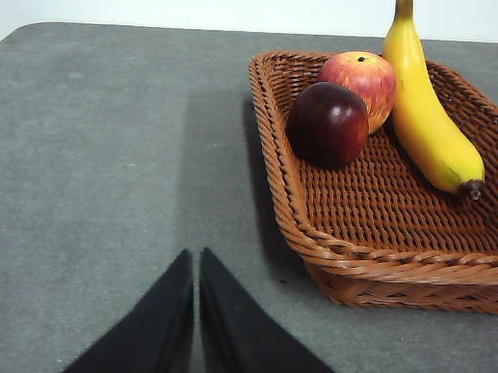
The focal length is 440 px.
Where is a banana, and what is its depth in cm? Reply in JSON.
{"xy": [426, 113], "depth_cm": 36.0}
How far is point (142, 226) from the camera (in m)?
0.302
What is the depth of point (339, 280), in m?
0.224
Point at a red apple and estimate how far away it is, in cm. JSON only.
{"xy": [360, 80], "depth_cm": 36.3}
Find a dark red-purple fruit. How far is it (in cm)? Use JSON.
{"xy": [327, 124], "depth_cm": 32.8}
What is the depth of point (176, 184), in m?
0.345
